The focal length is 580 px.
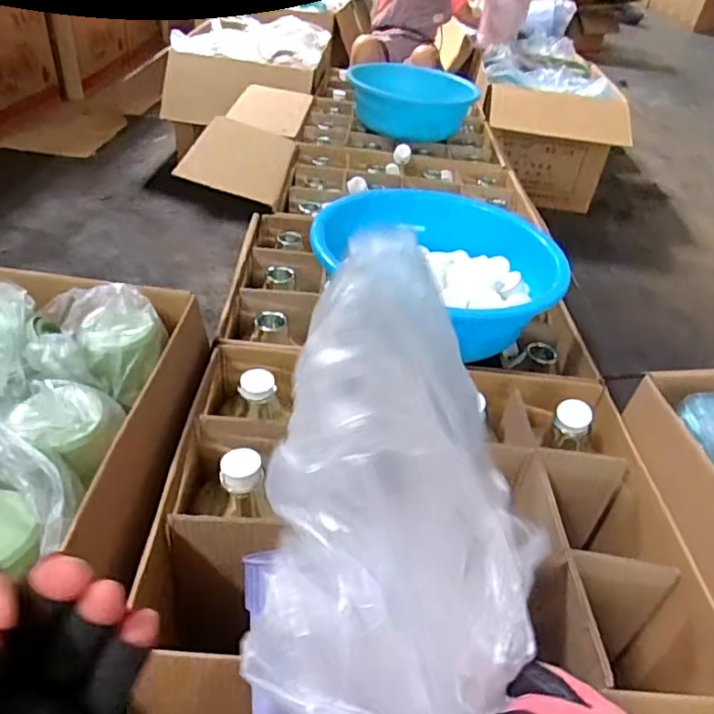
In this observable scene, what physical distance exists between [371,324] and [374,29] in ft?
8.019

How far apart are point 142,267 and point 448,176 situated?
87.9 centimetres

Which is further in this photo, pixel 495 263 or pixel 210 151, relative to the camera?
pixel 210 151

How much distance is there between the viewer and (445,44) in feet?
8.546

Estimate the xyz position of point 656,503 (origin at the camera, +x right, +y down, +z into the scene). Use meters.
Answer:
(0.369, 0.180, 0.711)

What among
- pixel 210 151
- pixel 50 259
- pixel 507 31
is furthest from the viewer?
pixel 507 31

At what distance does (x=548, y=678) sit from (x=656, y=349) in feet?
4.486

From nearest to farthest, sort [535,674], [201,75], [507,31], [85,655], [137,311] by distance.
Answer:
[85,655] < [535,674] < [137,311] < [201,75] < [507,31]

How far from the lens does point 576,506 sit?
0.788 metres

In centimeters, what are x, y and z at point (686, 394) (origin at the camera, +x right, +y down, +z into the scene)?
(43.3, 5.0, 76.1)

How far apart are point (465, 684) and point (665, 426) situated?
1.924 ft

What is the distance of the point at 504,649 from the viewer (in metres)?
0.246

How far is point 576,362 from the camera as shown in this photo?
0.962m

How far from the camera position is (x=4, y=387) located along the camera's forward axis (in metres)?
0.648

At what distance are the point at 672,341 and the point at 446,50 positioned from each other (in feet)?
6.052

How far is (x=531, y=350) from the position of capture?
0.931 metres

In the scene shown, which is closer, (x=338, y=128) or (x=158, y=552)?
(x=158, y=552)

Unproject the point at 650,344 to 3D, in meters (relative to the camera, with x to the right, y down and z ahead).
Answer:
(0.731, -0.031, 1.440)

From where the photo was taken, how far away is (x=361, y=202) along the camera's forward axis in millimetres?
900

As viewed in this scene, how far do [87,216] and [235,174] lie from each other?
82.4 cm

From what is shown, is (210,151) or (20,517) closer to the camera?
(20,517)

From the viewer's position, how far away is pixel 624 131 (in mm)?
1945

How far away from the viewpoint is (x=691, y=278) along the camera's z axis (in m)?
1.998
